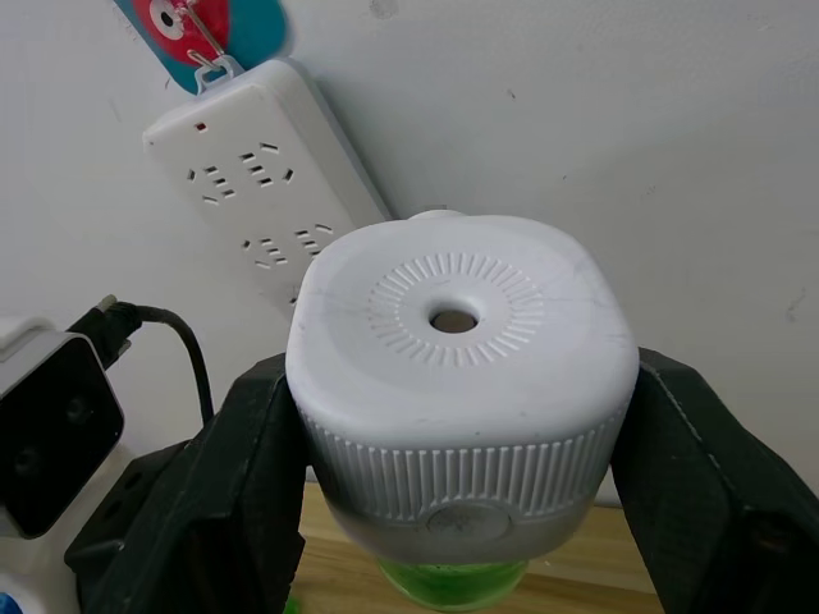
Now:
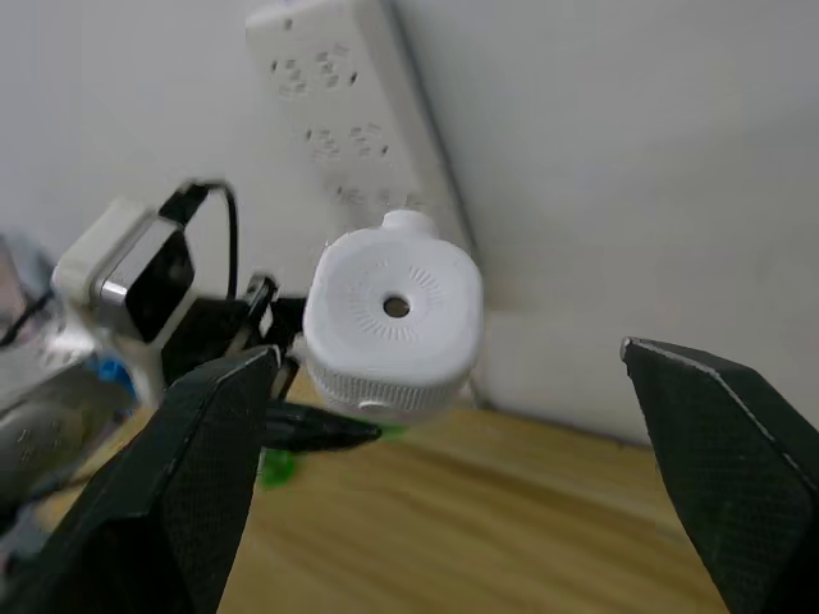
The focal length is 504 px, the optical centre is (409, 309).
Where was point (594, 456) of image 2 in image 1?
hidden
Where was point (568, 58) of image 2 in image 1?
[536, 111]
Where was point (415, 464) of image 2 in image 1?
hidden
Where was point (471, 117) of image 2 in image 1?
[432, 193]
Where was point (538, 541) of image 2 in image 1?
out of view
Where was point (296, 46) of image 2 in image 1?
[214, 150]
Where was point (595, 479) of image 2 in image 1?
hidden
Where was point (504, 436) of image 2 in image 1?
hidden
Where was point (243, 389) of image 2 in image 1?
on the gripper
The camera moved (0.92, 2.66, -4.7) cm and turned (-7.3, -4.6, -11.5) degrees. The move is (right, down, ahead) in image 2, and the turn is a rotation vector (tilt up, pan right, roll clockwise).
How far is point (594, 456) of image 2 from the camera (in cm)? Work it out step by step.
Match in image 1: hidden, so can't triangulate
Estimated depth ≈ 39.3 cm
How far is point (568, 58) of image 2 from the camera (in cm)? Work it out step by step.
Match in image 1: (536, 111)
Lens distortion: small
Corrected for the turn = (536, 111) rotated by (7.3, 4.6, 11.5) degrees = (636, 63)
Parallax in x = 636 - 568 = 68 px
Pixels from centre = 636 - 409 = 227 px
Depth = (focal length * move right - pixels from centre * move ahead) / parallax = (504 * 0.92 - 227 * (-4.7)) / 68 = (463.68 - (-1066.9)) / 68 = 1530.58 / 68 = 22.5 cm
